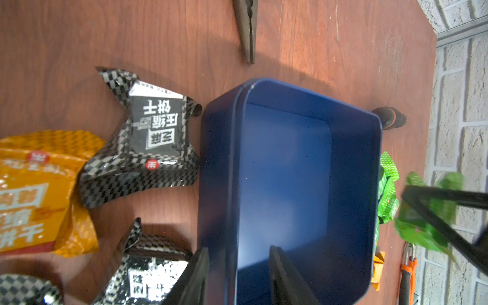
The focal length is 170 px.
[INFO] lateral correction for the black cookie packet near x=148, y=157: Left.
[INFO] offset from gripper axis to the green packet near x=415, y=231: Right 19 centimetres; down 6 centimetres.
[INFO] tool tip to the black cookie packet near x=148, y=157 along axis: 3 centimetres.
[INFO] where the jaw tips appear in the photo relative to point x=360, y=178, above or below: Below.
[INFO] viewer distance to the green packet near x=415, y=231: 19 centimetres.
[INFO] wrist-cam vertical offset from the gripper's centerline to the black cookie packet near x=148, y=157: Up 4 centimetres.
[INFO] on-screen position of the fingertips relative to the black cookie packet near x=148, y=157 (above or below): Below.
